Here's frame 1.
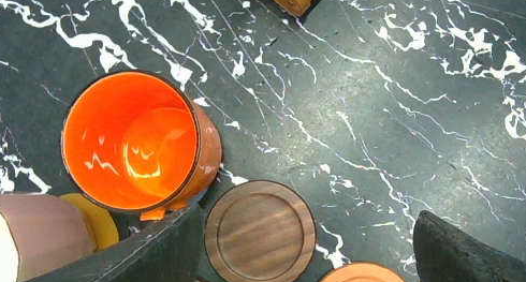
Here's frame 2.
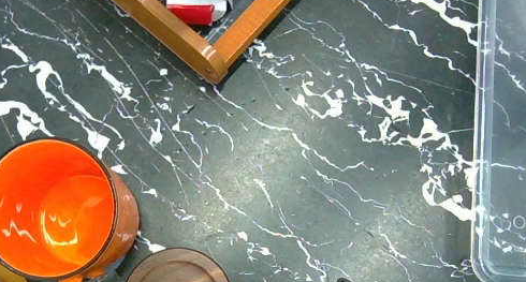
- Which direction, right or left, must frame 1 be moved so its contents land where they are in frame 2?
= left
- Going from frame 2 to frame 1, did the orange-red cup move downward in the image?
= no
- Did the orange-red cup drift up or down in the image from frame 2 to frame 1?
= up
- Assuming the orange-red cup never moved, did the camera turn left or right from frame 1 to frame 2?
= right
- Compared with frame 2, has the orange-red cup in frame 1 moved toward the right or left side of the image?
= right
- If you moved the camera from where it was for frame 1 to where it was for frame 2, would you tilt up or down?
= up
